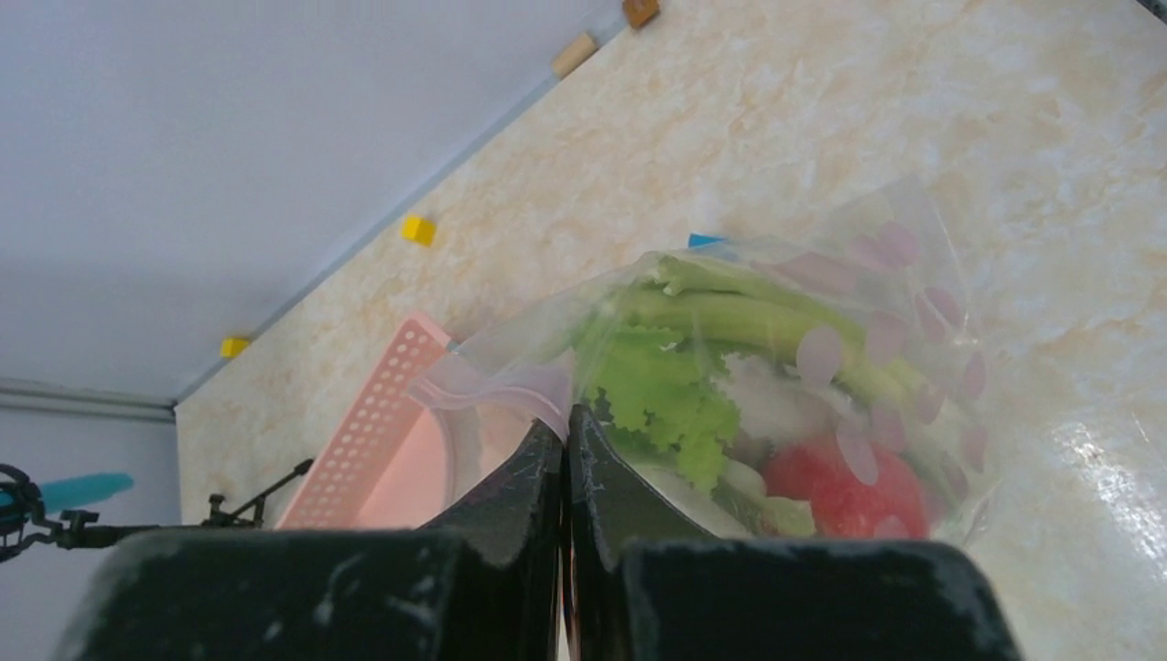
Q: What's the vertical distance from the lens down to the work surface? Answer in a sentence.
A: The camera is at 447 mm.
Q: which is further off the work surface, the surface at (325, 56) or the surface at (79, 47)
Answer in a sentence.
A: The surface at (79, 47) is higher.
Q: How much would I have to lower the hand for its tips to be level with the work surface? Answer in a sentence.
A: I'd estimate 321 mm.
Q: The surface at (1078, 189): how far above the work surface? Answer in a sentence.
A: Its height is 0 mm.
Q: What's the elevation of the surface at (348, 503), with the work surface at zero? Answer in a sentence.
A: Its height is 26 mm.
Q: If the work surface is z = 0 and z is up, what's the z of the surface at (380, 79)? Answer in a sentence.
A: It's 116 mm up.
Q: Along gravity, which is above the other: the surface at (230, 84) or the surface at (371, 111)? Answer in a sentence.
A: The surface at (230, 84) is higher.
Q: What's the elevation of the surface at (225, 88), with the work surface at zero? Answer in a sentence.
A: It's 213 mm up.
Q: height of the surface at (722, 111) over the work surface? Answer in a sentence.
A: It's 0 mm up.
